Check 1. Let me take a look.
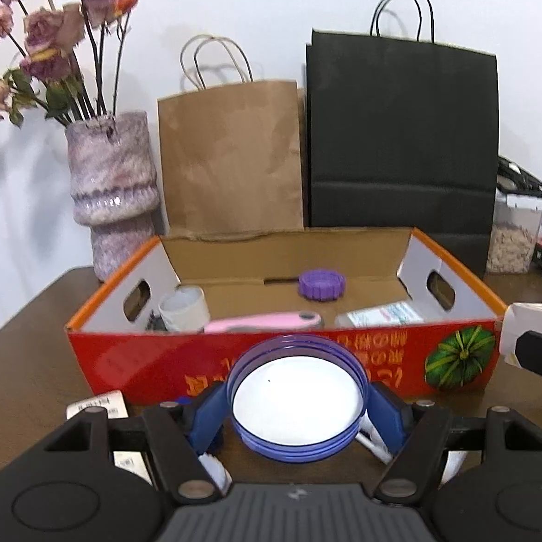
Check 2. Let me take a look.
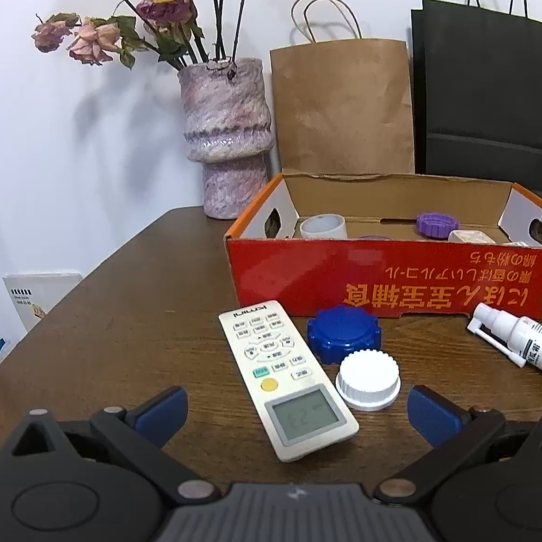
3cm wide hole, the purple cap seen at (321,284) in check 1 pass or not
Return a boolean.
false
